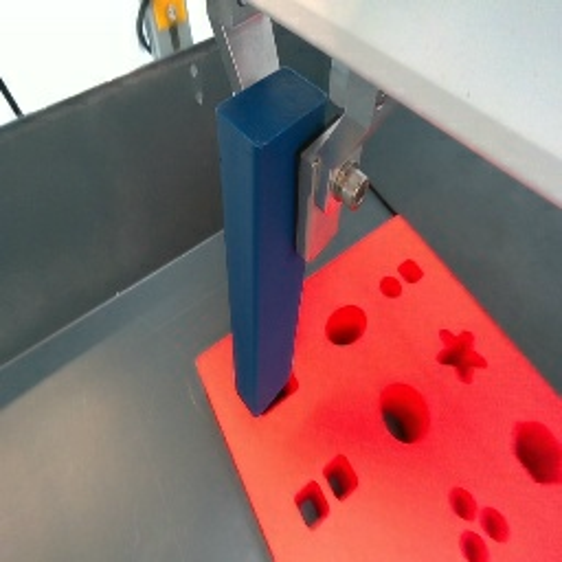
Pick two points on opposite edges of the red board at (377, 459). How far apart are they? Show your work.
Real size ≈ 23.2 cm
Endpoints: (266, 539), (523, 355)
Size in the image = √((523 − 266)² + (539 − 355)²) = 316 px
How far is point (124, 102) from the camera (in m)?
0.305
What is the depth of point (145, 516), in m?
0.274
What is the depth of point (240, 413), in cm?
26.1
